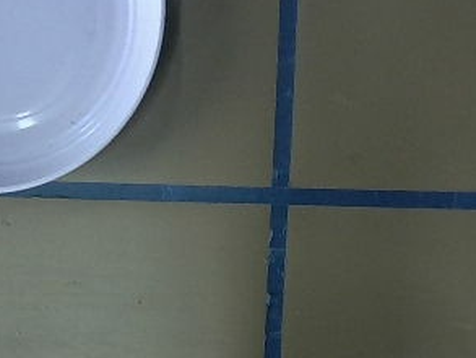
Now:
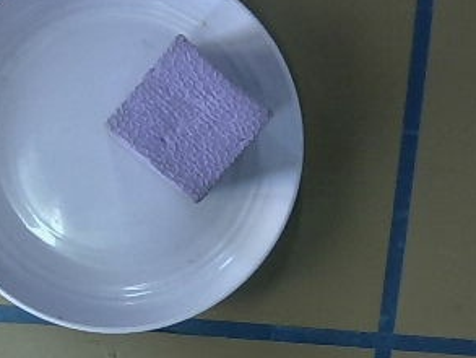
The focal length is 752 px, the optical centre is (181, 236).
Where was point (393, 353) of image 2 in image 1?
[290, 208]
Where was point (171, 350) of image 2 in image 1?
[63, 215]
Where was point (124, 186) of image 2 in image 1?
[1, 50]
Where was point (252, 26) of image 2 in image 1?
out of view
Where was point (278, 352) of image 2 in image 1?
[171, 212]
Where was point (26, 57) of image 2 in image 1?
out of view
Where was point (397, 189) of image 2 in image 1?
[281, 35]
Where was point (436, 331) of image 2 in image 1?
[333, 182]
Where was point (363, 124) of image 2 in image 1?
out of view
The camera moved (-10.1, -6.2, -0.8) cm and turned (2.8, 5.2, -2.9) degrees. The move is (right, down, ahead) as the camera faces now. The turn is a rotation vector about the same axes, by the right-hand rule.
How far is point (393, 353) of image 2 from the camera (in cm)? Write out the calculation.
Same point in image 1: (290, 208)
Lens distortion: small
Without the rotation = (290, 208) rotated by (-2.8, -5.2, 2.9) degrees = (221, 249)
Shift in x = 221 − 393 = -172 px
Pixels from centre = 221 − 181 = 40 px
Depth = (focal length × move right − pixels from centre × move ahead) / shift = (752 × (-10.1) − 40 × (-0.8)) / (-172) = (-7595.2 − (-32)) / (-172) = -7563.2 / (-172) = 44.0 cm
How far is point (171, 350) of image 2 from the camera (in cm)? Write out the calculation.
Same point in image 1: (63, 215)
Lens distortion: small
Without the rotation = (63, 215) rotated by (-2.8, -5.2, 2.9) degrees = (-8, 244)
Shift in x = -8 − 171 = -179 px
Pixels from centre = -8 − 181 = -189 px
Depth = (focal length × move right − pixels from centre × move ahead) / shift = (752 × (-10.1) − (-189) × (-0.8)) / (-179) = (-7595.2 − 151.2) / (-179) = -7746.4 / (-179) = 43.3 cm
